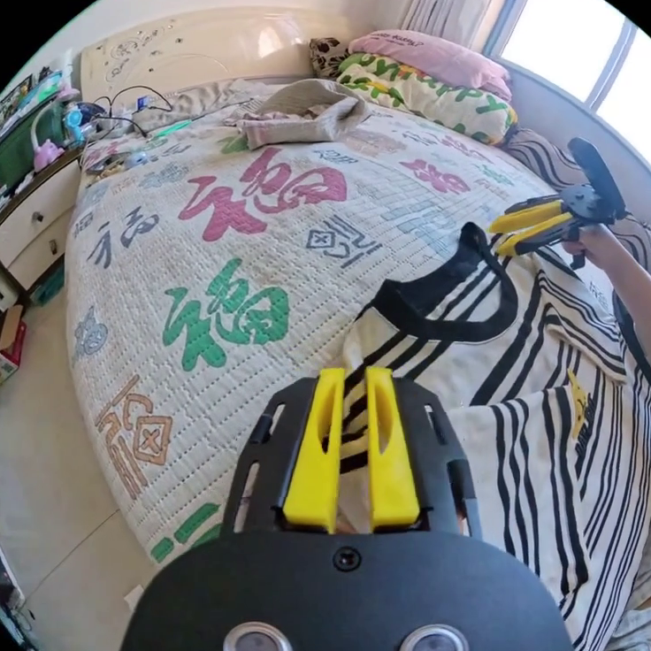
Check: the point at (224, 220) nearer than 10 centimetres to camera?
No

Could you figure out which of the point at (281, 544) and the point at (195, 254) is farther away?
The point at (195, 254)

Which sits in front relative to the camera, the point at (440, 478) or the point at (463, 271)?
The point at (440, 478)

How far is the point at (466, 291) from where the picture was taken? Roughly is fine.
22 centimetres

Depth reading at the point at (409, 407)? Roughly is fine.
9 centimetres

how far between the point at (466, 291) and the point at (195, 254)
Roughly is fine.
28 centimetres

